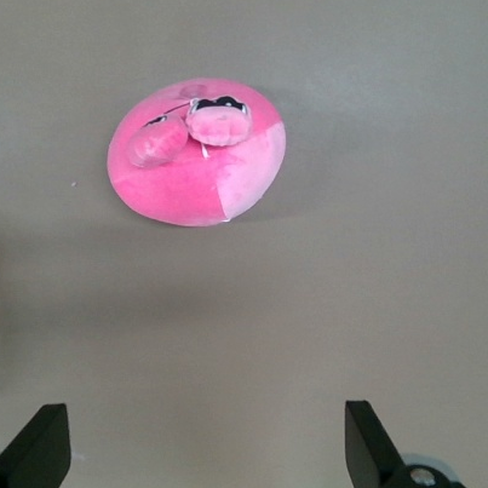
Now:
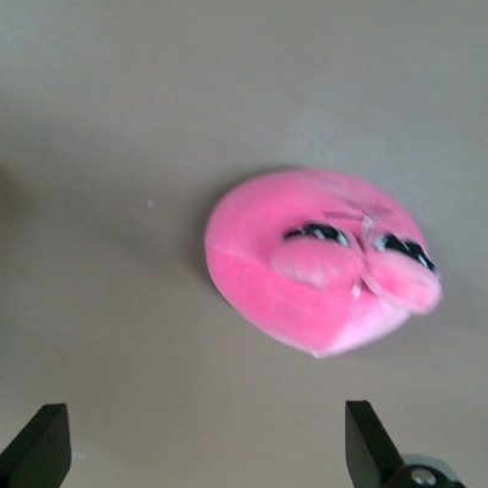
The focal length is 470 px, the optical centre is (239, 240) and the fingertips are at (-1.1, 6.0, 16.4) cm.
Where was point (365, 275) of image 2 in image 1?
[192, 134]
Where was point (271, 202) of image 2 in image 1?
[126, 127]
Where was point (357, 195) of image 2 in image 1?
[186, 89]
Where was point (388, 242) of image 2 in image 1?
[199, 105]
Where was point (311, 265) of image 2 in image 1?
[142, 145]
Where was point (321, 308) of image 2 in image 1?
[192, 178]
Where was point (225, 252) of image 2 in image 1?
[119, 180]
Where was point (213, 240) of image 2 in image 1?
[112, 178]
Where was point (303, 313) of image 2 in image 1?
[184, 189]
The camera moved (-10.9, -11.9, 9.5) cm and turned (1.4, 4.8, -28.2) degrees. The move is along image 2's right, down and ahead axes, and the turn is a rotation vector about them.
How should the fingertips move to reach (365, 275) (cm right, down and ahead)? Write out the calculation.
Match in image 1: (192, 134)
Lens distortion: small
Without the rotation = (192, 134) rotated by (-1.4, -4.8, 28.2) degrees = (207, 126)
Parallax in x = 207 - 365 = -158 px
Pixels from centre = 207 - 239 = -32 px
Depth = (focal length × move right - pixels from centre × move ahead) / parallax = (470 × (-10.9) - (-32) × 9.5) / (-158) = (-5123 - (-304)) / (-158) = -4819 / (-158) = 30.5 cm
Right of the camera = (x - centre x) × depth / focal length = (365 - 239) × 30.5 / 470 = 8.2 cm
Down from the camera = (y - centre y) × depth / focal length = (275 - 240) × 30.5 / 470 = 2.3 cm
From the fingertips = (right, down, depth) - fingertips = (8.2, 2.3, 30.5) - (-1.1, 6.0, 16.4) = (9.3, -3.7, 14.1) cm
Between the fingers? no
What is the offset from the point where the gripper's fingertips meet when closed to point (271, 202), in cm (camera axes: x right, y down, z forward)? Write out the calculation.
Match in image 1: (126, 127)
Lens distortion: small
Without the rotation = (126, 127) rotated by (-1.4, -4.8, 28.2) degrees = (152, 87)
Parallax in x = 152 - 271 = -119 px
Pixels from centre = 152 - 239 = -87 px
Depth = (focal length × move right - pixels from centre × move ahead) / parallax = (470 × (-10.9) - (-87) × 9.5) / (-119) = (-5123 - (-826.5)) / (-119) = -4296.5 / (-119) = 36.1 cm
Right of the camera = (x - centre x) × depth / focal length = (271 - 239) × 36.1 / 470 = 2.5 cm
Down from the camera = (y - centre y) × depth / focal length = (202 - 240) × 36.1 / 470 = -2.9 cm
From the fingertips = (right, down, depth) - fingertips = (2.5, -2.9, 36.1) - (-1.1, 6.0, 16.4) = (3.6, -8.9, 19.7) cm
Between the fingers? no
